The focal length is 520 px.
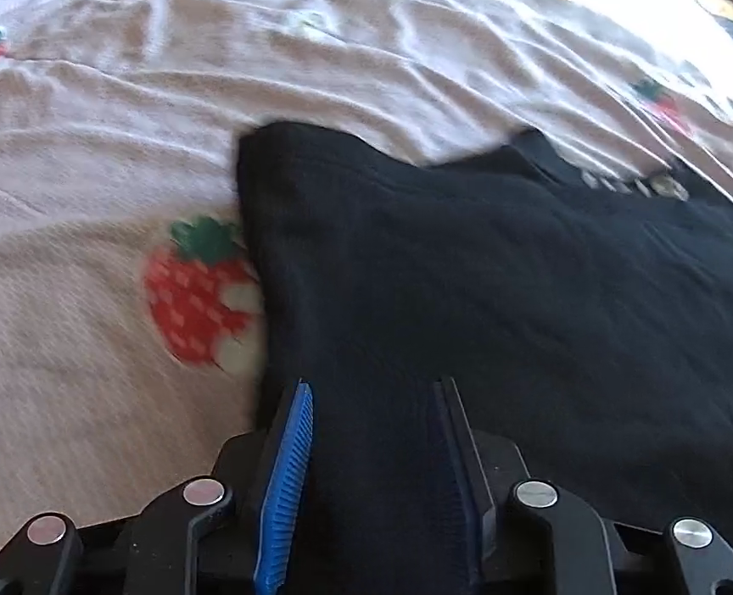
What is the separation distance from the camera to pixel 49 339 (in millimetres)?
176

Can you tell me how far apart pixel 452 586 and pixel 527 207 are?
6.65 inches

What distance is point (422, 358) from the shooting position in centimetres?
17.5

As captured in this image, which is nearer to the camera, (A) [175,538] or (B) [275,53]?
(A) [175,538]

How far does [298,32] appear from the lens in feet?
1.039

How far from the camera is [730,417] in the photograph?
185 millimetres

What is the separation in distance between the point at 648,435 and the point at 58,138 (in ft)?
1.023

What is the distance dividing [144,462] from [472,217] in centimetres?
16.2

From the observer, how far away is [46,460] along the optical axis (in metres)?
0.151

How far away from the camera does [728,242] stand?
0.268 metres

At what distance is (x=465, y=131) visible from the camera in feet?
0.974

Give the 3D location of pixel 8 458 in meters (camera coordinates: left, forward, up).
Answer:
(0.126, 0.147, -0.059)

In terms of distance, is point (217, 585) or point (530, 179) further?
point (530, 179)

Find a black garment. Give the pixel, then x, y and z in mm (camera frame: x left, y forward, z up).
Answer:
[580,341], at (-83, 191, -18)

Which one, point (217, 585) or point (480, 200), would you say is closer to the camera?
point (217, 585)

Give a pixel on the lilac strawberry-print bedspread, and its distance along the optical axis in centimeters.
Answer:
(97, 205), 21.6 centimeters

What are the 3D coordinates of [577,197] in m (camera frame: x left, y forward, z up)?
(-0.110, 0.253, 0.051)

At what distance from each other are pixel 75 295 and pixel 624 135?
369 mm

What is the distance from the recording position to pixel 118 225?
20.9 centimetres
